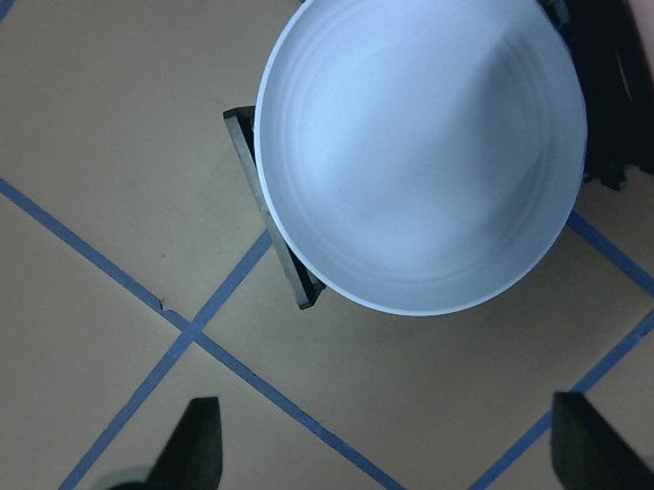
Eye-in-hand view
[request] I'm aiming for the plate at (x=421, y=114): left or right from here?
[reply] right
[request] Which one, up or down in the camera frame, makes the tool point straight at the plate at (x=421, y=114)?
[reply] up
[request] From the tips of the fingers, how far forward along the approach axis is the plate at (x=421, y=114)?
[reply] 177 millimetres
